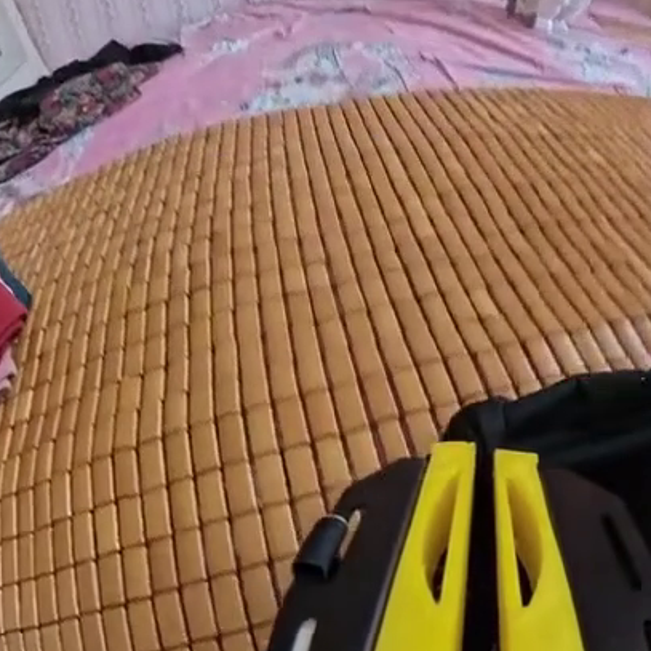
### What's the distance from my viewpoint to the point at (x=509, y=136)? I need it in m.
It's 0.733 metres away.

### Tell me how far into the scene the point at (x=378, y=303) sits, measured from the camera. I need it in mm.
512 millimetres.

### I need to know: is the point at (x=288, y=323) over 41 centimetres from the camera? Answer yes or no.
Yes.

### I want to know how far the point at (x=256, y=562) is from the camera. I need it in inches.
Its depth is about 13.7 inches.

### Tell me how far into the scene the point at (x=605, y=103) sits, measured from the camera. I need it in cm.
Estimated at 83.4 centimetres.

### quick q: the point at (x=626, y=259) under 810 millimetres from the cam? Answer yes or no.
Yes.

